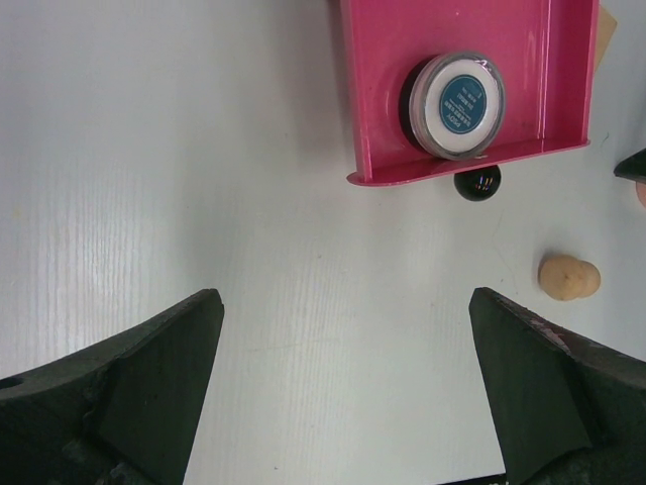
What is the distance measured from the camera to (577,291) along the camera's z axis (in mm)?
344

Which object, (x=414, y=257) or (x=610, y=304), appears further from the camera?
(x=610, y=304)

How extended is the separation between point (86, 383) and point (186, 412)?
47 mm

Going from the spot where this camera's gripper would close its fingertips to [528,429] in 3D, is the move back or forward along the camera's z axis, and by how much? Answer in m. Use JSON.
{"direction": "back", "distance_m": 0.049}

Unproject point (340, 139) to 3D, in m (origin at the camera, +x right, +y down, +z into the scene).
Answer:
(0.013, -0.072, 0.309)

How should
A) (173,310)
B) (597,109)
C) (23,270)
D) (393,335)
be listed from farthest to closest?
1. (597,109)
2. (393,335)
3. (23,270)
4. (173,310)

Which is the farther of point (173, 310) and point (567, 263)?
point (567, 263)

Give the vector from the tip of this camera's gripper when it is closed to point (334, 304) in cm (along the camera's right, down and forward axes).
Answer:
(0.1, 2.6, 16.5)

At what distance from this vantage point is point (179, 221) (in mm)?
280

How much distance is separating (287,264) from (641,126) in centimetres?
36.8

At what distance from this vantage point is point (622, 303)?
0.40 metres

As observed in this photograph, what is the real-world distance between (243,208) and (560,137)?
0.23 m

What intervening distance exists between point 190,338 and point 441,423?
0.948ft

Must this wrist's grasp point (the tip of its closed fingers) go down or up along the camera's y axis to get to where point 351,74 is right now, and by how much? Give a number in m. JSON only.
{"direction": "up", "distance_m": 0.109}

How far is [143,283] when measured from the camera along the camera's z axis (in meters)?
0.28

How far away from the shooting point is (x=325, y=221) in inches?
12.16

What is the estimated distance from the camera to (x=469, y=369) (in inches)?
13.88

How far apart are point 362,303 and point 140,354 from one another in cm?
23.8

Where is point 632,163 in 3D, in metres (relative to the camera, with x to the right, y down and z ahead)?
(0.273, -0.070, 0.366)

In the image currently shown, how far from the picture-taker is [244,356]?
0.973 ft

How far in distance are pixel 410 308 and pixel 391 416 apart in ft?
0.28

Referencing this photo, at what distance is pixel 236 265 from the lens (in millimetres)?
292

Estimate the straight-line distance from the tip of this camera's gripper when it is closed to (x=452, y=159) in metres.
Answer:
0.16

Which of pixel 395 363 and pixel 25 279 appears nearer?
pixel 25 279

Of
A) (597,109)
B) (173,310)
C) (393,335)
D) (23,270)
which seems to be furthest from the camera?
(597,109)

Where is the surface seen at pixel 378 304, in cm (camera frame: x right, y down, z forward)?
(4.1, 4.7, 32.5)

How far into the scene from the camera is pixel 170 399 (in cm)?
10.7
